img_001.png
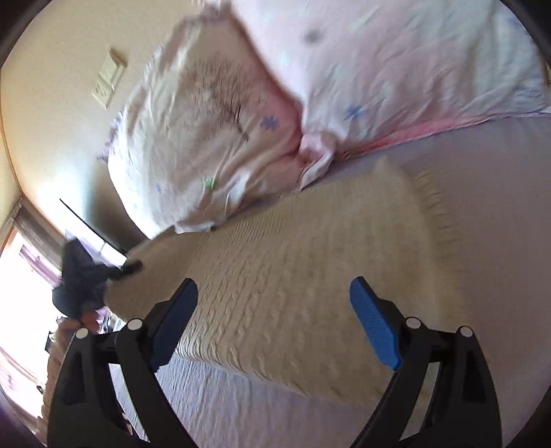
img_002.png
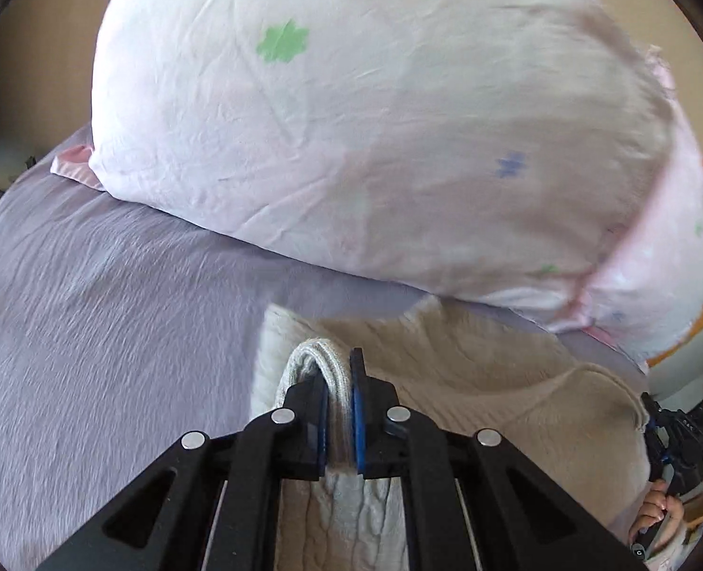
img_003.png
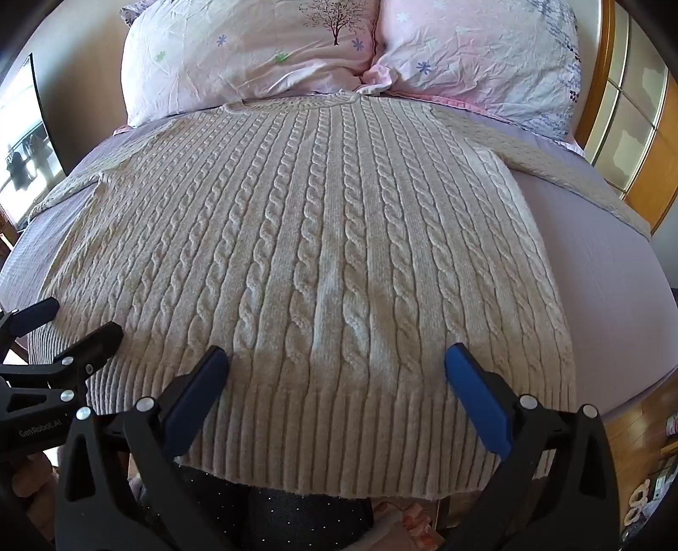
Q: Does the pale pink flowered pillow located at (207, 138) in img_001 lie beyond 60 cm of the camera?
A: No
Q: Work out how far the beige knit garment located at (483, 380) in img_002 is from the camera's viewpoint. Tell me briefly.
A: 19.7 cm, roughly.
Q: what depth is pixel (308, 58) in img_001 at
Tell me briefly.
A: 18.4 cm or so.
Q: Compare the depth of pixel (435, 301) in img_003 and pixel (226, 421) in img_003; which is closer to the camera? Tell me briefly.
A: pixel (226, 421) in img_003
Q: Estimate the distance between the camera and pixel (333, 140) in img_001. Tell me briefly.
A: 25.5 cm or so.
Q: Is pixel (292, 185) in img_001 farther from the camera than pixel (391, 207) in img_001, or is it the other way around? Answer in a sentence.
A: Pixel (292, 185) in img_001 is the farther one.
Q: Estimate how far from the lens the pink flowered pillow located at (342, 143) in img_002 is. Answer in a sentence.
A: It's roughly 12.2 cm from the lens.
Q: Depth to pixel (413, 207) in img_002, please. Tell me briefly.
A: 14.4 cm.
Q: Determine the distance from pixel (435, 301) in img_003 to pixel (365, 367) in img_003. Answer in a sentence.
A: It's about 4.9 cm.
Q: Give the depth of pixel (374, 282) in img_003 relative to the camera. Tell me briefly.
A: Somewhere near 12.8 cm.
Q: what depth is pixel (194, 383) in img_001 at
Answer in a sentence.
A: It's roughly 22.1 cm from the lens.
